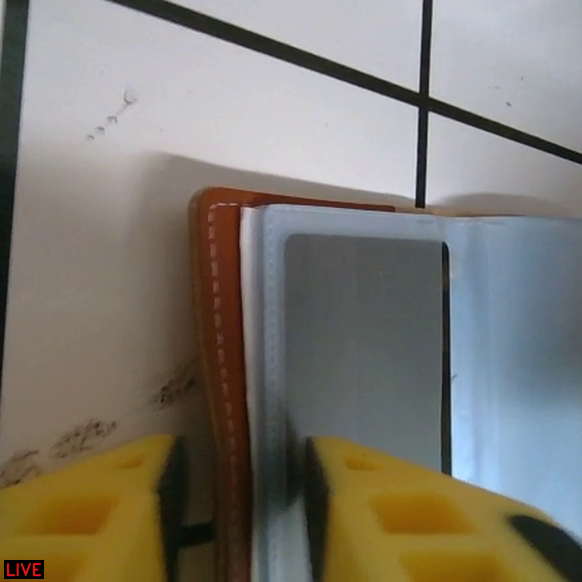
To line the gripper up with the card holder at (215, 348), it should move 0.01 metres to the left and 0.02 metres up.
